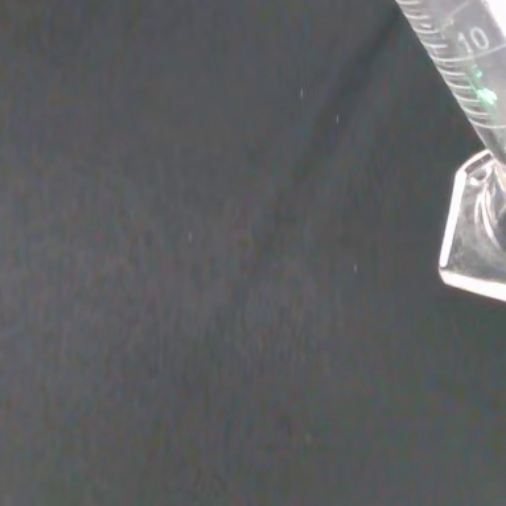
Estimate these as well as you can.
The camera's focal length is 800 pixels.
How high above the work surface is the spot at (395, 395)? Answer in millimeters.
It's 0 millimetres up.
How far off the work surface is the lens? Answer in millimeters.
The camera is at 293 millimetres.
